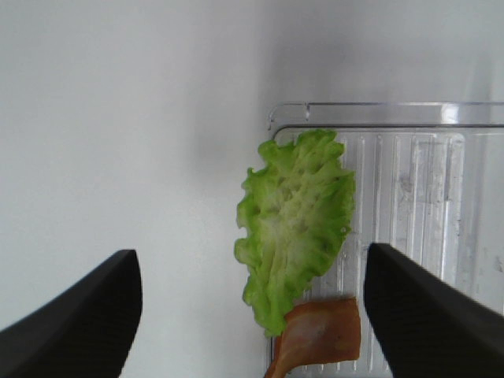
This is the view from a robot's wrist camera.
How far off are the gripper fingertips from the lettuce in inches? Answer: 4.0 inches.
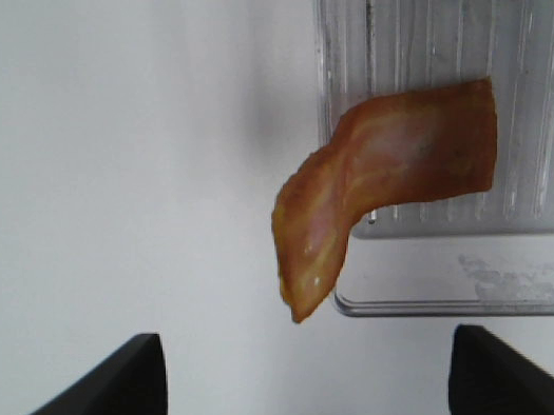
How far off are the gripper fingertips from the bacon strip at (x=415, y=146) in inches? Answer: 4.3 inches.
